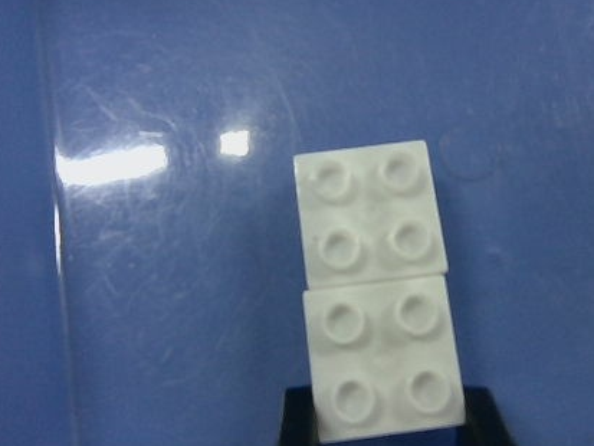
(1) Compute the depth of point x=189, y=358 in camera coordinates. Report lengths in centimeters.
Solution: about 16.6 centimeters
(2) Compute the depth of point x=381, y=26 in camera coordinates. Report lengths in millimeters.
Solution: about 183 millimeters
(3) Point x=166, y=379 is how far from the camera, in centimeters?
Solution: about 16.5 centimeters
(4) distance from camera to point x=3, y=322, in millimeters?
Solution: about 157 millimeters
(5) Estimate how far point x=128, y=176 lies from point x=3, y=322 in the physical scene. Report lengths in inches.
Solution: about 1.8 inches
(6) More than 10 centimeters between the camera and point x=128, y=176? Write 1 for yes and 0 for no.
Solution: 1
